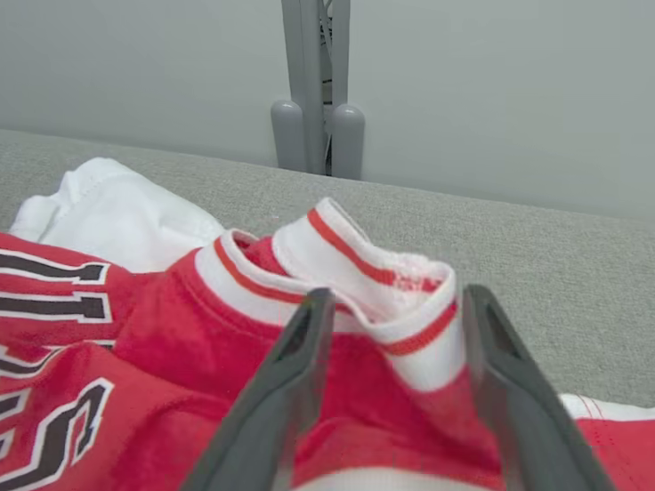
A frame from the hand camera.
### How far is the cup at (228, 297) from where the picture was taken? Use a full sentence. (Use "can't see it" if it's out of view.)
can't see it

### Guess how far the spot at (215, 374) is from the lens. Use a full sentence.
Relative to the camera, the spot at (215, 374) sits at a depth of 15.6 centimeters.

### Locate a grey post and estimate the distance from the camera (centimetres). (Use "can't see it" if it's out of view.)
(307, 38), 46.7 centimeters

